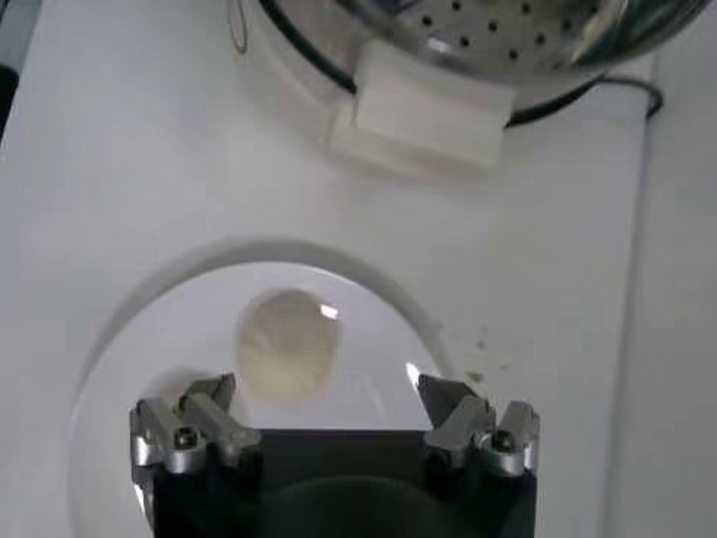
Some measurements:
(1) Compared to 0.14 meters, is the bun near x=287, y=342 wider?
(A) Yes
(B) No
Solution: (B)
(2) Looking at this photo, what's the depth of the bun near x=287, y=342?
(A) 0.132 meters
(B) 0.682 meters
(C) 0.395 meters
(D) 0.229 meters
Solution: (C)
